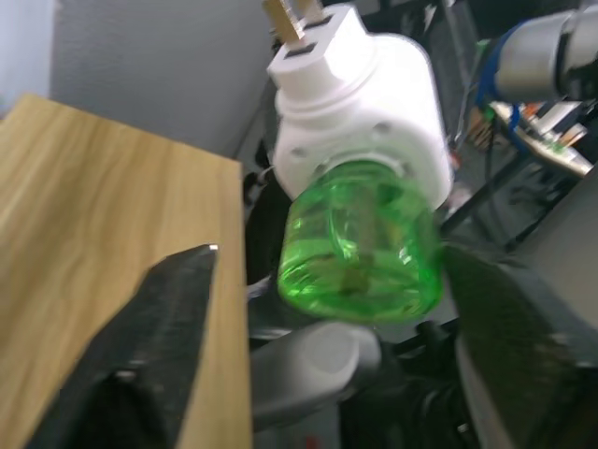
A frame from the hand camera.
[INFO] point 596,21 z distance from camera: 0.245m
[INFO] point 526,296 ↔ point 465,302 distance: 0.019m
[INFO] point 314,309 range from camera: 0.105m
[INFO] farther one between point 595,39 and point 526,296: point 595,39
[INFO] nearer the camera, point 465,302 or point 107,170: point 465,302
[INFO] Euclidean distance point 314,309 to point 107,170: 0.401m
